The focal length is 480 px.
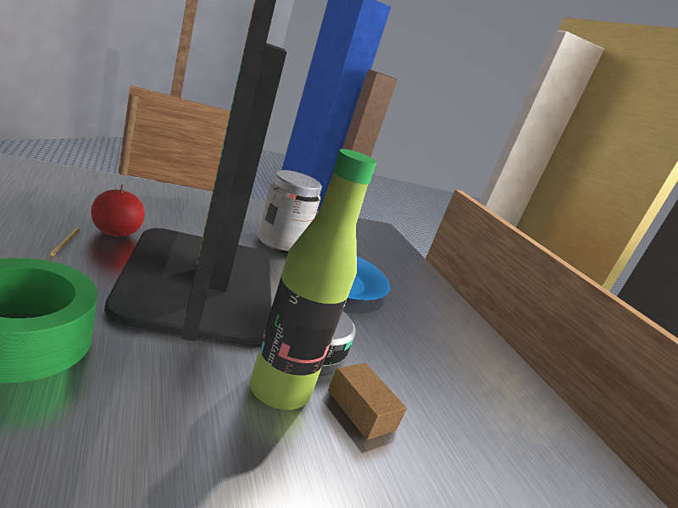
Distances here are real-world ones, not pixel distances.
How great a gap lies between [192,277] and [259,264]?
0.105 metres

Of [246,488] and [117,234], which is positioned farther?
[117,234]

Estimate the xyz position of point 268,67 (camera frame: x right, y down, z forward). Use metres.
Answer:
(-0.068, -0.178, 0.459)

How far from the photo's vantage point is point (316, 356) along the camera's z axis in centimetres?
41.5

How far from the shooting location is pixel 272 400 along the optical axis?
42.7 cm

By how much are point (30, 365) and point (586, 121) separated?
5.802 feet

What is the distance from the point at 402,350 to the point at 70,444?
14.27 inches

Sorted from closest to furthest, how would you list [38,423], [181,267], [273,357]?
[38,423] < [273,357] < [181,267]

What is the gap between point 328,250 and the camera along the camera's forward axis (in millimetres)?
376

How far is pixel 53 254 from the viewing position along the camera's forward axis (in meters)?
0.532

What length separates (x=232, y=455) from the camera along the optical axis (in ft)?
1.215

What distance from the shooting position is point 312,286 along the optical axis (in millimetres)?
381

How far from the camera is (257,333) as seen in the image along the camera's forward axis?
0.505 metres

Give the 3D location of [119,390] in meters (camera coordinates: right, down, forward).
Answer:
(-0.179, 0.112, 0.393)

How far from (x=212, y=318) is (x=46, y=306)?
5.94 inches

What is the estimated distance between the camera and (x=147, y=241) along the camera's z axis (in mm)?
608

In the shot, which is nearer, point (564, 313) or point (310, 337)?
point (310, 337)

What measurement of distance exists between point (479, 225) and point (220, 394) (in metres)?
0.692

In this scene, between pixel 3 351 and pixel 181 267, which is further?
pixel 181 267

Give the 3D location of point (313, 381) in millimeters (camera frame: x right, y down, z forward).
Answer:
(-23, 115, 433)

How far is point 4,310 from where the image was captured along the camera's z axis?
0.427m

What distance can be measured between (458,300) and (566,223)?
1098 millimetres

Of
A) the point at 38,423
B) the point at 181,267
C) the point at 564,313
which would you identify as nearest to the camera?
the point at 38,423
